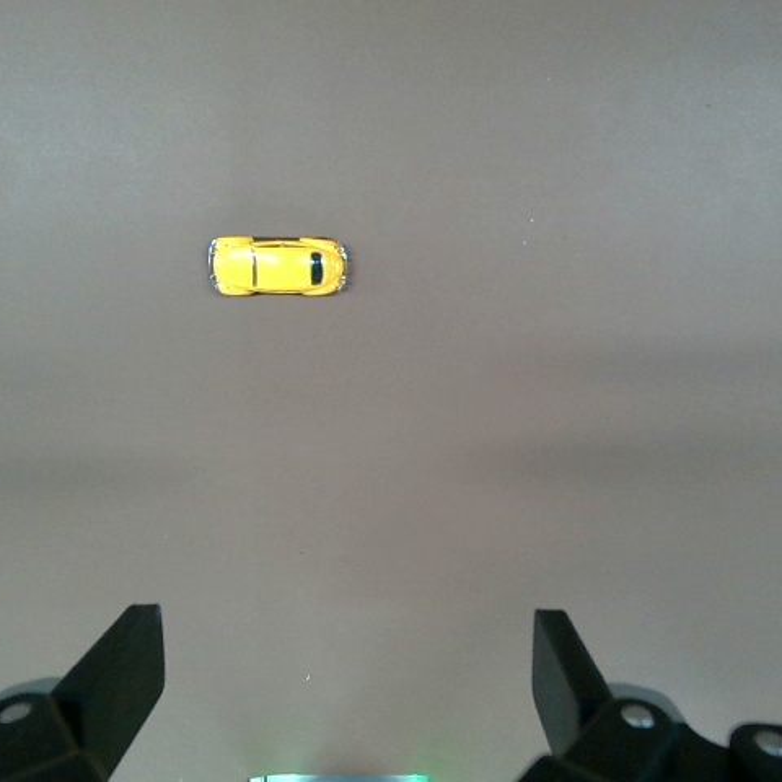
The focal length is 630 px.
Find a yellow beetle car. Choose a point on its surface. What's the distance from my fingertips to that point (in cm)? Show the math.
Where the fingertips would meet: at (353, 623), depth ≈ 16.4 cm
Yellow beetle car: at (248, 264), depth ≈ 50.2 cm
Forward = object depth - fingertip depth = 50.2 - 16.4 = 33.8 cm
Right of the fingertips ≈ -10.6 cm
Down from the fingertips ≈ -16.2 cm
Distance = sqrt(forward^2 + right^2 + down^2) = sqrt(33.8^2 + (-10.6)^2 + (-16.2)^2) = 39.0 cm
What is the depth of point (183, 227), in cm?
52.4
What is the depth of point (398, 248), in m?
0.531
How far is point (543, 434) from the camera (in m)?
0.572
